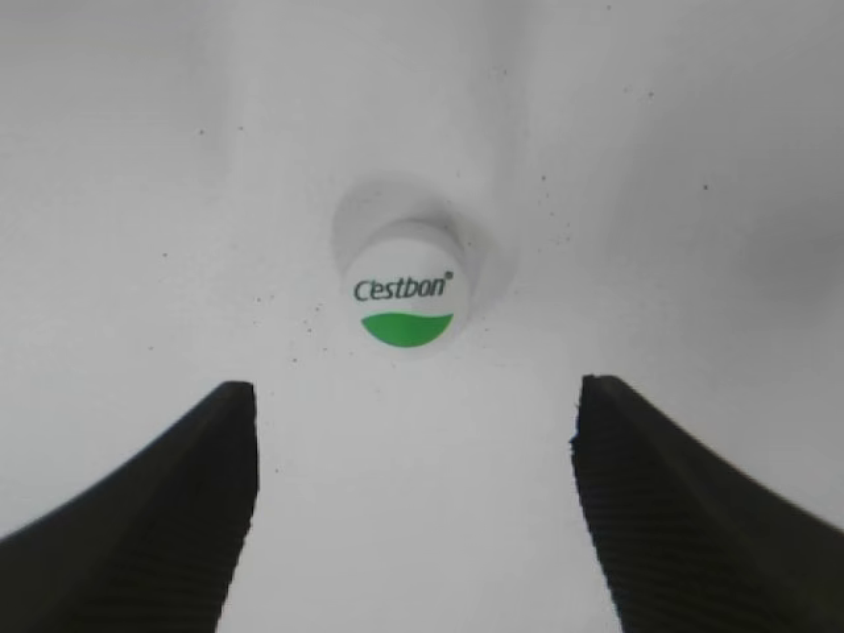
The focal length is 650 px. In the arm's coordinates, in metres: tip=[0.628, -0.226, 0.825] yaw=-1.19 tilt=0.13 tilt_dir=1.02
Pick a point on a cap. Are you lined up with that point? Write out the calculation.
Cap: pixel (405, 294)
Going straight down, the gripper lands at: (426, 362)
Gap right in the picture ≈ -0.004 m
Gap up in the picture ≈ 0.020 m
Picture right, in the arm's axes = (cos(yaw), sin(yaw)) = (cos(-1.19), sin(-1.19)) = (0.372, -0.928)
Picture up, in the arm's axes = (-sin(yaw), cos(yaw)) = (0.928, 0.372)
Move = gap right × picture right + gap up × picture up = -0.004 × (0.372, -0.928) + 0.020 × (0.928, 0.372) = (0.017, 0.011) m
Goal = tip + move = (0.628, -0.226) + (0.017, 0.011) = (0.645, -0.215) m
Length of the move = √(0.017² + 0.011²) = 0.02025 m
Lined up (within 0.02 m)? 0.02025 ≥ 0.02, so no
